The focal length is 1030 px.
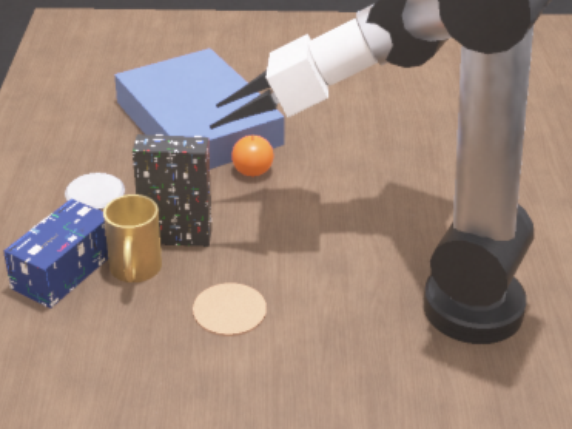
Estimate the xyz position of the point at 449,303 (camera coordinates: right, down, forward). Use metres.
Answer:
(0.205, 0.111, 1.305)

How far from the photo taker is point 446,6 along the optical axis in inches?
41.74

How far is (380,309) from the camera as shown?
1.34 meters

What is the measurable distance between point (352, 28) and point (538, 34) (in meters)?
0.75

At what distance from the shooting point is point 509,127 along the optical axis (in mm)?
1138

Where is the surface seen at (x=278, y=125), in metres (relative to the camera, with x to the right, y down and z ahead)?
(-0.012, -0.138, 1.607)

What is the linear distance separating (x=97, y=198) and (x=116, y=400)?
352mm

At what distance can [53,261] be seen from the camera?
130.7 cm

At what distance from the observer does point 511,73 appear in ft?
3.60

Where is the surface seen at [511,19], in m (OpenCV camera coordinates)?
(0.225, -0.195, 1.033)

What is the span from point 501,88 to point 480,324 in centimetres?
31.9

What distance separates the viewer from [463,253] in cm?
123.1

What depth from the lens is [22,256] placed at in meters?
1.31

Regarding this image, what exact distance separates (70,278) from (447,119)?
69.5cm

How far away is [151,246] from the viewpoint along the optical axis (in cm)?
135.6

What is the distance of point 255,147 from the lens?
60.44 inches
